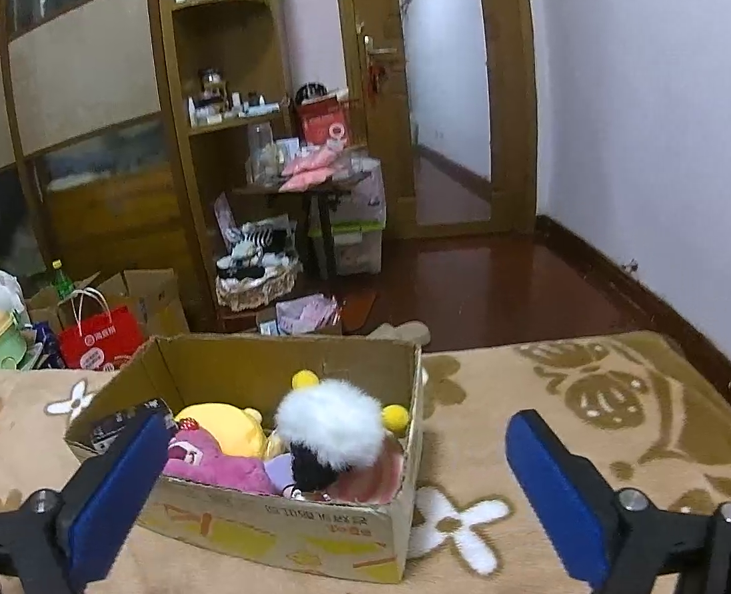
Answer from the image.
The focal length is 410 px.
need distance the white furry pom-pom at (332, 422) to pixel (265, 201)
approximately 142.9 cm
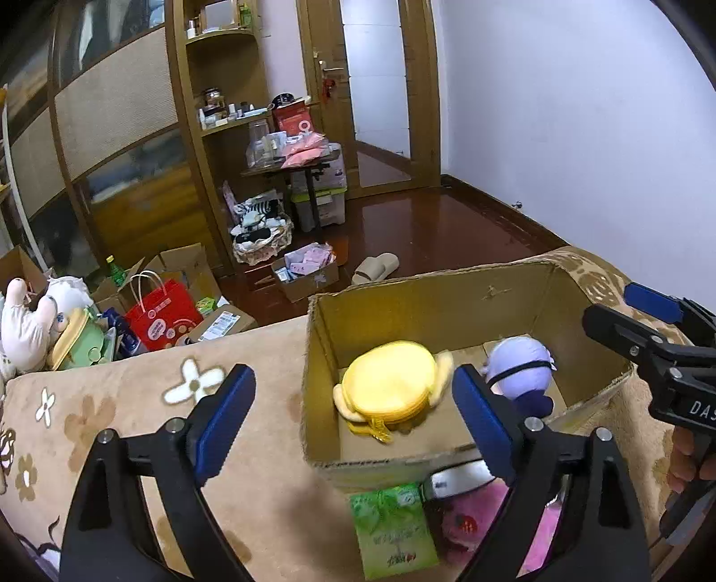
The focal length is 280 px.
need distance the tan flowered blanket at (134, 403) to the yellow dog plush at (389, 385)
approximately 33.8 cm
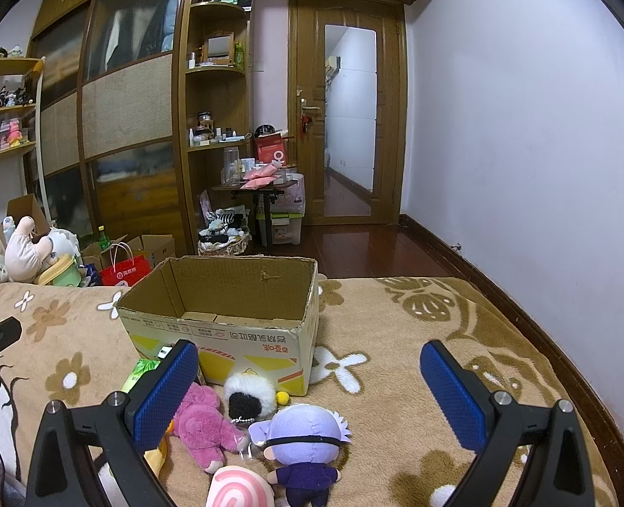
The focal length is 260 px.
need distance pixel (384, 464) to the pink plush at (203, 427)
approximately 18.5 cm
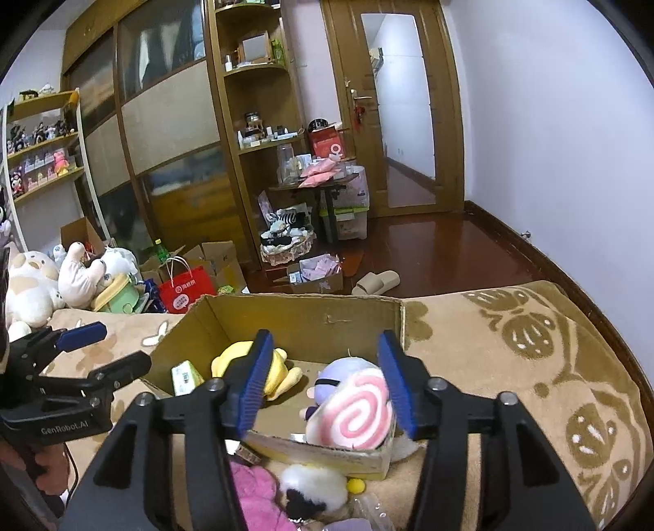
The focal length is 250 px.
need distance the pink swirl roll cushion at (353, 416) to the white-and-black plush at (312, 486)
approximately 7.8 cm
